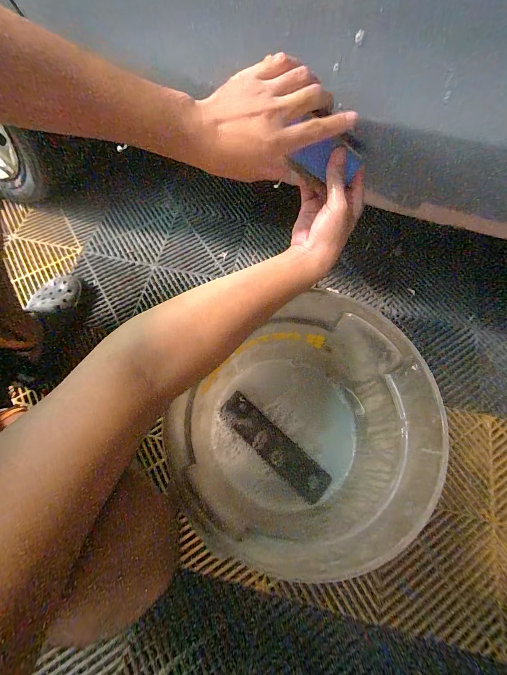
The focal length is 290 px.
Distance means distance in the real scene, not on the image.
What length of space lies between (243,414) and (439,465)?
1.053 ft

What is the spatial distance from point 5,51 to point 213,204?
0.632 metres

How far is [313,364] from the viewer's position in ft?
1.880

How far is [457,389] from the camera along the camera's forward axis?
2.004 ft

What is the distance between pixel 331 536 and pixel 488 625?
0.336 metres

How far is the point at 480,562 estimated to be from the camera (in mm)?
474

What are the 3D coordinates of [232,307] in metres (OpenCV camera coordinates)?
(-0.022, -0.031, 0.306)

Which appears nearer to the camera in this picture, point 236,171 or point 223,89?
point 223,89

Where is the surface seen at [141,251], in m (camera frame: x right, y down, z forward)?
(-0.294, -0.227, 0.769)

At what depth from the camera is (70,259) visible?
0.746 meters

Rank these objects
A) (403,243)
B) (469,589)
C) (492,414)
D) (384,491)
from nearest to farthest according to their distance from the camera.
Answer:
(384,491), (469,589), (492,414), (403,243)

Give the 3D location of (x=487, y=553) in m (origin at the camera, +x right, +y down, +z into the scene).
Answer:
(0.387, 0.357, 0.482)

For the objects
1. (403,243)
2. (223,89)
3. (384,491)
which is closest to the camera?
(223,89)

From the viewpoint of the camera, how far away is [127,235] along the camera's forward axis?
2.571 feet

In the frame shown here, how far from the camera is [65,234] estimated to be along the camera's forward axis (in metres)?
0.776

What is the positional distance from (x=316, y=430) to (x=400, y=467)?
0.195m

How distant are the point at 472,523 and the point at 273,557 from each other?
1.410 ft

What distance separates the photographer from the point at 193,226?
79.9 centimetres

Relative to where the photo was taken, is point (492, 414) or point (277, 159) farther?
point (492, 414)

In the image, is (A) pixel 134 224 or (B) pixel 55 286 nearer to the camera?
(B) pixel 55 286

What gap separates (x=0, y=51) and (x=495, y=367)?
0.859m

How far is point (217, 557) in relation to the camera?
29.9cm

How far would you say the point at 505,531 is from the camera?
49.9 cm
